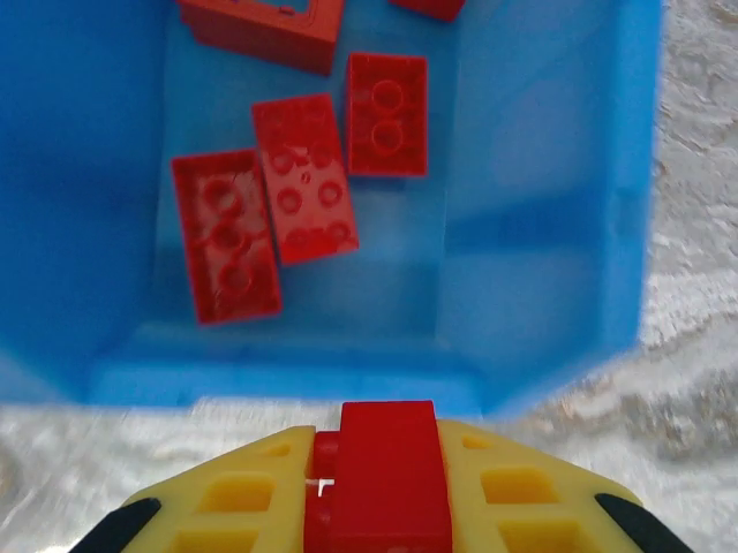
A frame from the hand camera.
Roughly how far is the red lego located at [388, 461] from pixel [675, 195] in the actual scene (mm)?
Approximately 233mm
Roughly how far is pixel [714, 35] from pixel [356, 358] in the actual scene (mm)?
Approximately 248mm
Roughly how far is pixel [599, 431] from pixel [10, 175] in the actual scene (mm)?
Approximately 254mm
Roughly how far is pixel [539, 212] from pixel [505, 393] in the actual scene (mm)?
Approximately 56mm
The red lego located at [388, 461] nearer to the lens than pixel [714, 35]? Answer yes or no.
Yes
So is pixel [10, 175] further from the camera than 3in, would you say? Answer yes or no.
Yes
